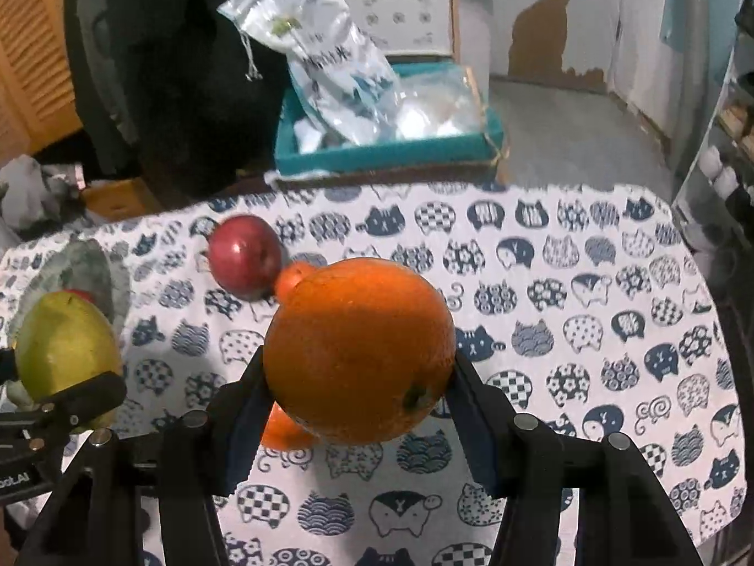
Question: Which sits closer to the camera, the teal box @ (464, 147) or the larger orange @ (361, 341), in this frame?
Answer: larger orange

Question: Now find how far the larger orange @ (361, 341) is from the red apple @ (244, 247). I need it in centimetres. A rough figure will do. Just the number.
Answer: 21

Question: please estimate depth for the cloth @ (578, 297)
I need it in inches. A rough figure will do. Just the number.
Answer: 11

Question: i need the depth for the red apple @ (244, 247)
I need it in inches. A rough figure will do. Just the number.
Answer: 11

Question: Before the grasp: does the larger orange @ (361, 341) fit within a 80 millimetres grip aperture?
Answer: yep

